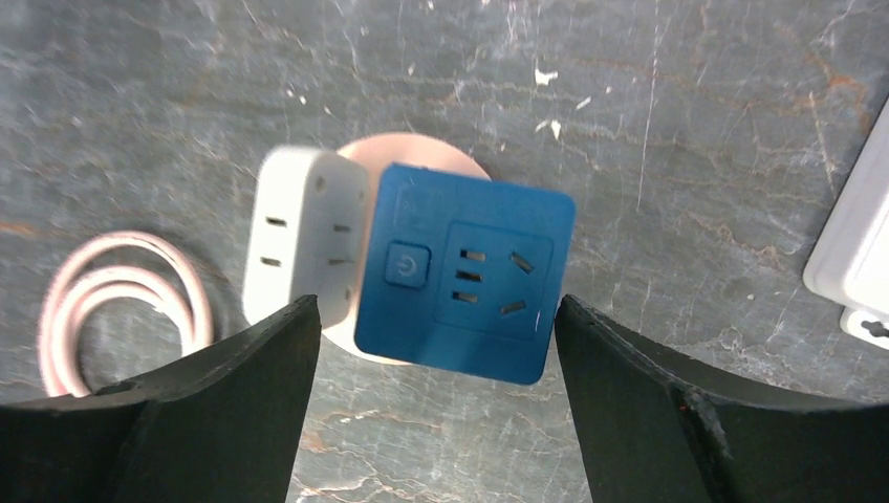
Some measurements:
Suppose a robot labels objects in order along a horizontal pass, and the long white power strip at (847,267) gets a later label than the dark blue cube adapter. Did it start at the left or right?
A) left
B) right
A

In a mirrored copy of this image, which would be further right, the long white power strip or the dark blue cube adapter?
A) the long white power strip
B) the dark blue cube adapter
B

